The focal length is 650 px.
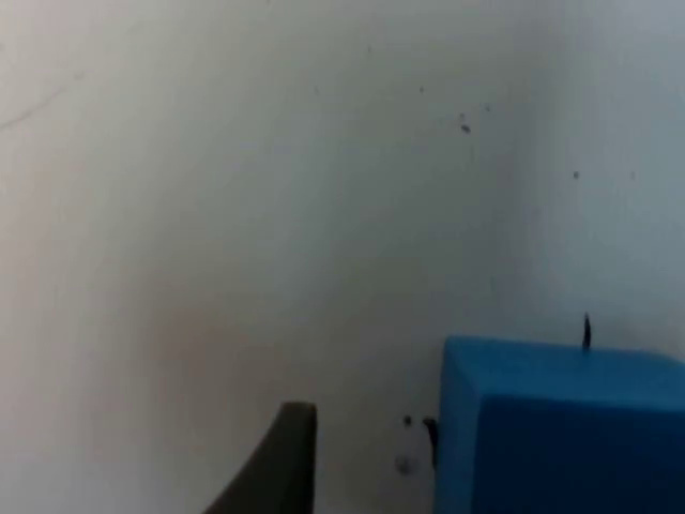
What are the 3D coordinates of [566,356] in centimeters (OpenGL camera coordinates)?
(4.0, -1.4, -11.6)

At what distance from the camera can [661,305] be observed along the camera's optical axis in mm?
118

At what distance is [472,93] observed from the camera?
11.7cm

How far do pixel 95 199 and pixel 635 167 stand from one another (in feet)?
0.324

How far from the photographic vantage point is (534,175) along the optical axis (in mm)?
115

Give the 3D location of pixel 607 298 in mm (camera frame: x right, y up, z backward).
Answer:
(48, -4, -118)

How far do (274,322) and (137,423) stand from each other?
1.30 inches

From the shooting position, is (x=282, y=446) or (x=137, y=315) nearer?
(x=282, y=446)

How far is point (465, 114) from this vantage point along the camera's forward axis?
0.384 ft

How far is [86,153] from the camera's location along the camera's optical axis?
123 mm

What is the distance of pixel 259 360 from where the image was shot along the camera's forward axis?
0.407ft

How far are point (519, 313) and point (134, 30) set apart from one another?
88mm

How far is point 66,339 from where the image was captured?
0.413ft

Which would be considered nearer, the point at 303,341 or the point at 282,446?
the point at 282,446

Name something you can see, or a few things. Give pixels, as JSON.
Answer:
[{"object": "blue cube", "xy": [562, 427]}]

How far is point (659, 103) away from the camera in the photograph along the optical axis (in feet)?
0.374

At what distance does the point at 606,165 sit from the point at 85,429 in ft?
0.354
